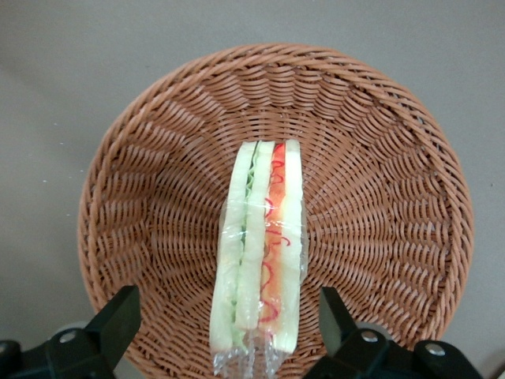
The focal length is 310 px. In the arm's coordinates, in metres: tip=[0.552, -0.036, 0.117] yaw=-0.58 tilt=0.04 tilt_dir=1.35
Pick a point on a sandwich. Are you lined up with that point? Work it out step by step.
Sandwich: pixel (260, 252)
Where the gripper would land: (232, 287)
Error right in the image ≈ 0.016 m
Error up in the image ≈ 0.015 m
Image right, in the arm's axes = (cos(yaw), sin(yaw)) = (cos(-0.58), sin(-0.58)) = (0.836, -0.548)
Image up, in the arm's axes = (-sin(yaw), cos(yaw)) = (0.548, 0.836)
Move = error right * image right + error up * image up = 0.016 * (0.836, -0.548) + 0.015 * (0.548, 0.836) = (0.022, 0.004) m
Goal = tip + move = (0.552, -0.036) + (0.022, 0.004) = (0.574, -0.032) m
Length of the move = sqrt(0.022^2 + 0.004^2) = 0.022 m
Lined up (within 0.02 m)? 0.022 >= 0.02, so no
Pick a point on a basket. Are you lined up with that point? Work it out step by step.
Basket: pixel (158, 198)
Where the gripper would land: (232, 287)
Error right in the image ≈ -0.073 m
Error up in the image ≈ 0.036 m
Image right, in the arm's axes = (cos(yaw), sin(yaw)) = (cos(-0.58), sin(-0.58)) = (0.836, -0.548)
Image up, in the arm's axes = (-sin(yaw), cos(yaw)) = (0.548, 0.836)
Move = error right * image right + error up * image up = -0.073 * (0.836, -0.548) + 0.036 * (0.548, 0.836) = (-0.041, 0.070) m
Goal = tip + move = (0.552, -0.036) + (-0.041, 0.070) = (0.511, 0.034) m
Length of the move = sqrt((-0.041)^2 + 0.070^2) = 0.081 m
Lined up (within 0.02 m)? 0.081 >= 0.02, so no
